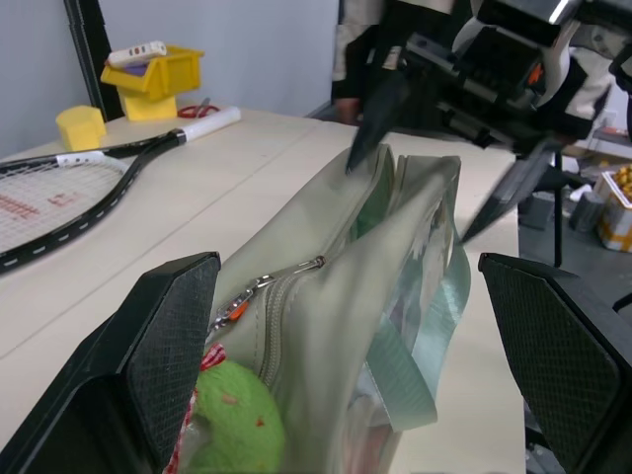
Depth of the green plush keychain at pixel (231, 424) from the viewer?
Options: 12.1cm | 6.8cm
12.1cm

Depth-wise, how much farther is pixel (57, 334) than pixel (180, 276)?
Options: 24.3cm | 12.7cm
24.3cm

how far away is pixel (360, 195) from the camera in this shot
Options: 9.9cm | 20.8cm | 43.8cm
20.8cm

Is pixel (544, 155) further back in the scene than pixel (176, 318)?
Options: No | Yes
Yes

how far behind pixel (513, 54), depth-wise, is pixel (57, 273)?
Options: 19.6cm | 92.4cm | 200.4cm | 42.6cm
19.6cm

Tell me the distance between pixel (544, 155) and pixel (57, 273).
Options: 11.6cm | 22.2cm | 6.1cm | 42.5cm
42.5cm

